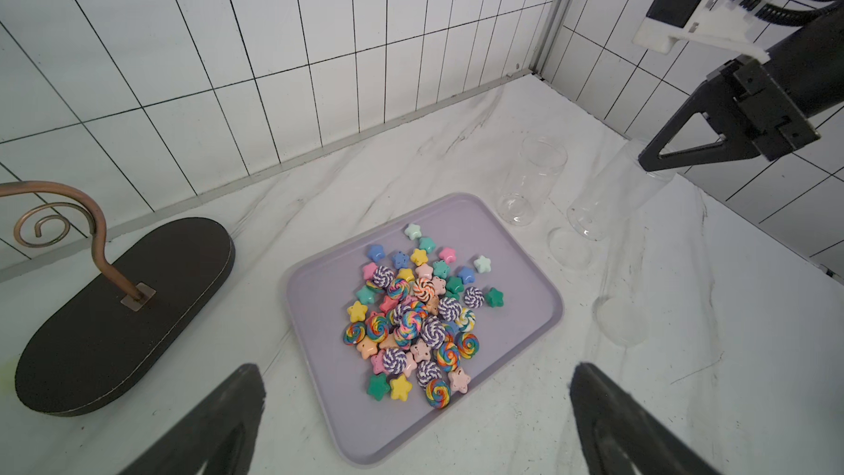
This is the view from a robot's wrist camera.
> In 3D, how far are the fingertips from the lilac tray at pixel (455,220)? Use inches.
Around 15.2 in.
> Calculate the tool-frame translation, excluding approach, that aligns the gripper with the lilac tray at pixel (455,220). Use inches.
2.7 in right, 6.0 in down.
